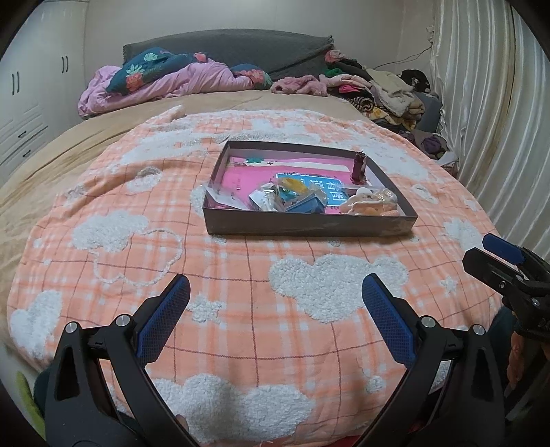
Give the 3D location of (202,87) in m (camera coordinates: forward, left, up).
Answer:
(1.200, 0.494, 0.908)

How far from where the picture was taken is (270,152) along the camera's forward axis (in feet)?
1.392

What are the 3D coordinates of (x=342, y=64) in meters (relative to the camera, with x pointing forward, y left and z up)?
(1.460, -0.612, 1.393)

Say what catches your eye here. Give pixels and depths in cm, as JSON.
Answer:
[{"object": "dark red watch", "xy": [359, 169], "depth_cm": 35.1}, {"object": "shallow dark box", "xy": [309, 225], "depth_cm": 25.6}, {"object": "blanket", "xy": [240, 275], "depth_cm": 22.0}]

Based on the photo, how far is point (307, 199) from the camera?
259mm

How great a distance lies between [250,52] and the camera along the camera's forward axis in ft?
5.063

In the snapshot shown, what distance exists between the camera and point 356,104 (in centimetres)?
144.0

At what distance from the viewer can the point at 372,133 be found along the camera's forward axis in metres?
0.682

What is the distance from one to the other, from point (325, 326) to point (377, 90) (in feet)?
6.287

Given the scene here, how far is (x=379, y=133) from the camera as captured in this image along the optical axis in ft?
2.406

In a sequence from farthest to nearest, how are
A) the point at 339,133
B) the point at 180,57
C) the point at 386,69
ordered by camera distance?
the point at 386,69
the point at 180,57
the point at 339,133

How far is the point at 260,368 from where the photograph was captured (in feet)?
0.505

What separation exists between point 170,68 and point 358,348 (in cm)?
170.2

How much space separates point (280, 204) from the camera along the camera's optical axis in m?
0.264

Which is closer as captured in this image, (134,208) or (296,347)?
(296,347)

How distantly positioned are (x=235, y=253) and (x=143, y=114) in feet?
3.331

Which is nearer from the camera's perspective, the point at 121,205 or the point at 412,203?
the point at 121,205

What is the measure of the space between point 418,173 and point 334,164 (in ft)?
0.889
